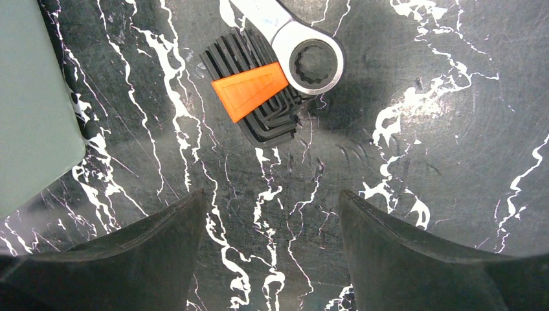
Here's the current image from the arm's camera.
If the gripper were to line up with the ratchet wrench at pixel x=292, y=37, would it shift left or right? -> Right
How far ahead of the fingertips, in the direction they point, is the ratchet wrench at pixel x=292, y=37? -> 7.5 centimeters
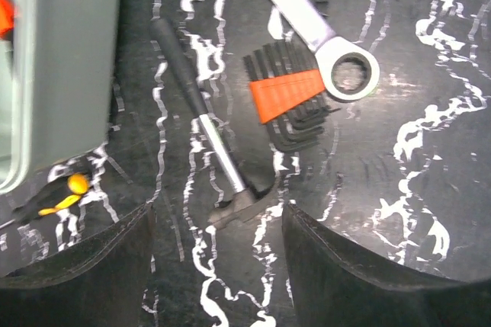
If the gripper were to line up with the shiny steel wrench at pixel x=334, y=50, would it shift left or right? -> Right
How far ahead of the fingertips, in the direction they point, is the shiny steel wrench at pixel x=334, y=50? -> 12.2 centimeters
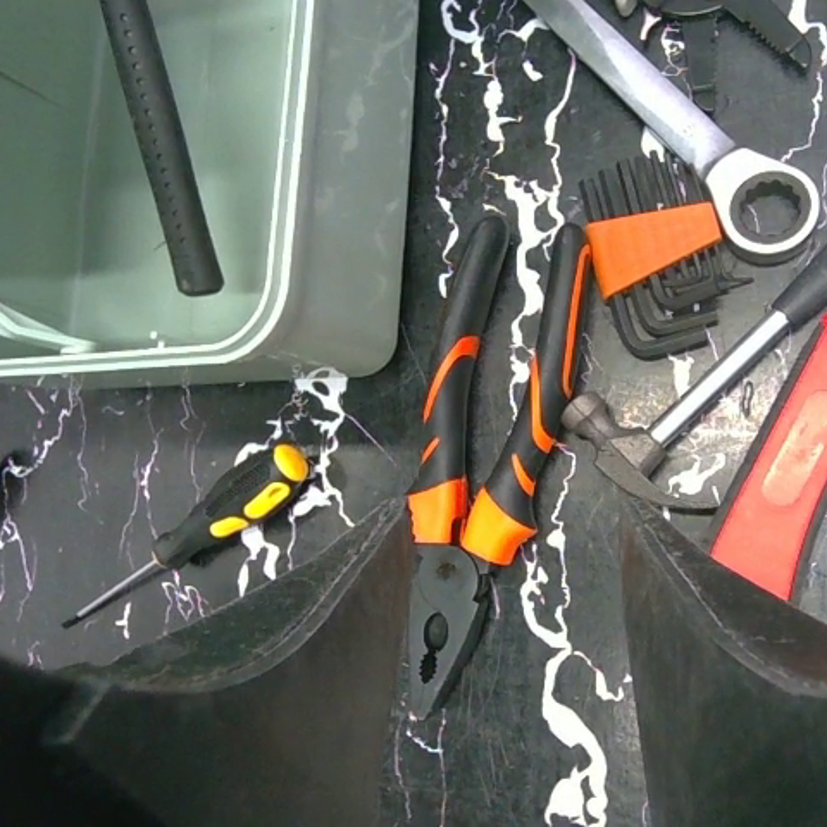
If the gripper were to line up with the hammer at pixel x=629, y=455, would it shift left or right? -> Right
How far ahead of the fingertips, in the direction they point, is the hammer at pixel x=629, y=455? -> 8.4 centimeters
